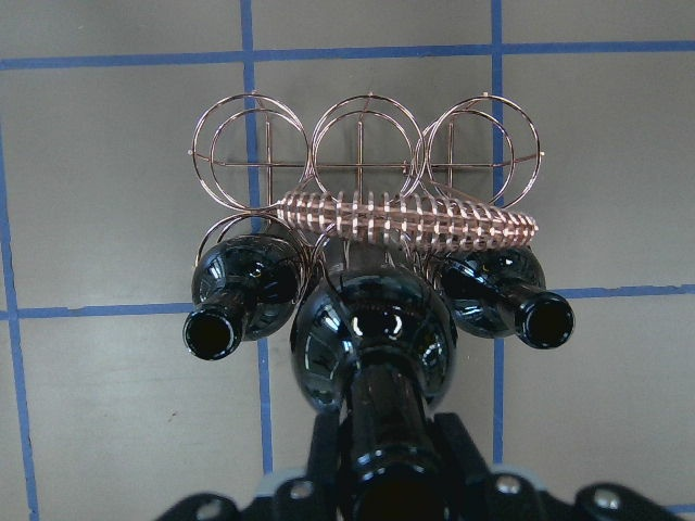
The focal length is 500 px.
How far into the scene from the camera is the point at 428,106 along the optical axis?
0.481 m

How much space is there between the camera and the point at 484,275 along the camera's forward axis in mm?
321

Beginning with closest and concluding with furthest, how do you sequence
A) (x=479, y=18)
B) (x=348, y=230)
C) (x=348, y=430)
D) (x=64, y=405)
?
(x=348, y=430) < (x=348, y=230) < (x=479, y=18) < (x=64, y=405)

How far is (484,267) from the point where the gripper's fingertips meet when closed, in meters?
0.189

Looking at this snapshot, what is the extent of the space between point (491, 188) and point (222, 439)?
1.218 feet

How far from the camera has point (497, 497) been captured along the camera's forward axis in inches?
4.21

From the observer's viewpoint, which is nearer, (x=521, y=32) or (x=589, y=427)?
(x=521, y=32)

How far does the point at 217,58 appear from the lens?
47.2 cm

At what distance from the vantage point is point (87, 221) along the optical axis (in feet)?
1.595

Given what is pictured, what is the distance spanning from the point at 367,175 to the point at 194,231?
177 millimetres

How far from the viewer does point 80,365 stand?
0.502 meters

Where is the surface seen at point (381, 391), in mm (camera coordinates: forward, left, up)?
(152, -8, -41)

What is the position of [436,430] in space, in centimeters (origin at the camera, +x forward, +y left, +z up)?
(14.4, -2.4, -5.0)

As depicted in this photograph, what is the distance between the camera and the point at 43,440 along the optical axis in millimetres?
509

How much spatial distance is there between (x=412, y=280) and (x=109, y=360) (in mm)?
408

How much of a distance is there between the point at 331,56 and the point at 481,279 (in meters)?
0.274

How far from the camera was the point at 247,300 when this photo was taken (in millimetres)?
277

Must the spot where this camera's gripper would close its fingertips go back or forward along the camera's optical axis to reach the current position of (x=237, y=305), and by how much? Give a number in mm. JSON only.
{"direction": "forward", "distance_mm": 98}

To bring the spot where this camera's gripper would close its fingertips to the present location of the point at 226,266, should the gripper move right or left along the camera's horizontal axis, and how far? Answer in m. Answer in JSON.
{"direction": "left", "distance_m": 0.092}

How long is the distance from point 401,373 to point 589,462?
464mm

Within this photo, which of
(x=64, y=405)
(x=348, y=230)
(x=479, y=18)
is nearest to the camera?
(x=348, y=230)

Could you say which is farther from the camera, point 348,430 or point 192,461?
point 192,461

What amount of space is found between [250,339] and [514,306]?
0.565ft

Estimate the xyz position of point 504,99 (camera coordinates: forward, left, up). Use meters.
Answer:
(0.465, -0.139, 0.146)

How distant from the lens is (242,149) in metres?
0.482

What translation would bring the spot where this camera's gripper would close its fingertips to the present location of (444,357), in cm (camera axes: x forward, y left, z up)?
(4.2, -2.6, 2.0)

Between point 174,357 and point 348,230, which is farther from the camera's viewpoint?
point 174,357
